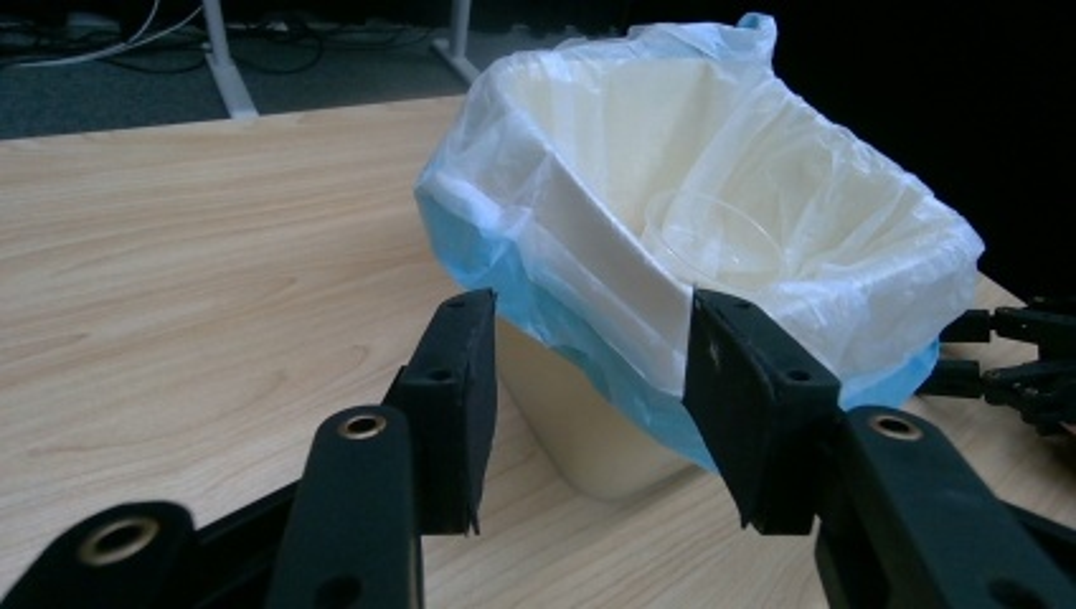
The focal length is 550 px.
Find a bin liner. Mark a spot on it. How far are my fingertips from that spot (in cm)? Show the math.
Where the fingertips would meet: pixel (585, 341), depth ~ 11.4 cm
Bin liner: pixel (638, 176), depth ~ 32.4 cm
Ahead = object depth - fingertip depth = 32.4 - 11.4 = 21.0 cm
Right of the fingertips ~ 4.9 cm
Down from the fingertips ~ -8.3 cm
Total distance = sqrt(ahead**2 + right**2 + down**2) = sqrt(21.0**2 + 4.9**2 + (-8.3)**2) = 23.1 cm
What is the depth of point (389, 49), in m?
1.968
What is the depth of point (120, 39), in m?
1.620
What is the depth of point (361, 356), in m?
0.291
